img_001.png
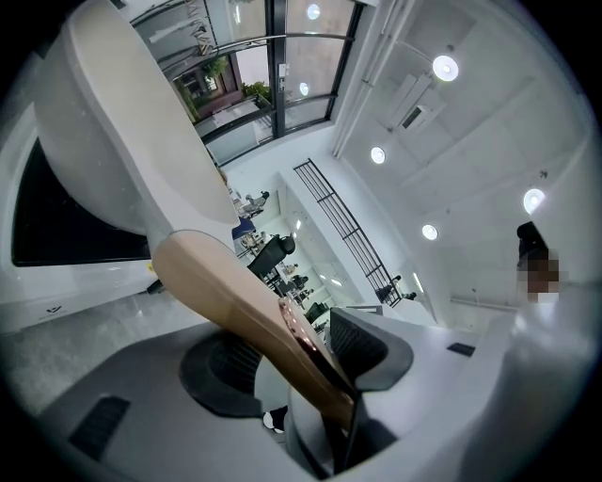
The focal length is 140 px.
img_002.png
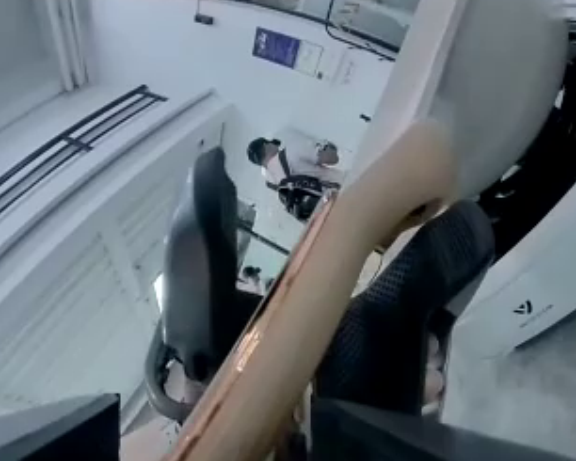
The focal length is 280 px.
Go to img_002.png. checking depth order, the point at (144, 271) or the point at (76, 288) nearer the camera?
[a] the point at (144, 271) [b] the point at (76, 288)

b

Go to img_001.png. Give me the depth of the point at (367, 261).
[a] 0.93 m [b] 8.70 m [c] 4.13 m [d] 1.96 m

c

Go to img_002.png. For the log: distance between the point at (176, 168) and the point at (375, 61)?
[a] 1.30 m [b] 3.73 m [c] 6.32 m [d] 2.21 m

d

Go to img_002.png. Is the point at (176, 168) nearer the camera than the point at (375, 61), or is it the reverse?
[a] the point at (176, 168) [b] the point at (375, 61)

b

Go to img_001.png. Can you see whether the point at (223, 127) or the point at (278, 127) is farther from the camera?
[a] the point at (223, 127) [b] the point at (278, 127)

b

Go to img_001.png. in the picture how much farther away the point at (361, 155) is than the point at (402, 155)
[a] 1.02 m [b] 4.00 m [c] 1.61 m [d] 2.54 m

a

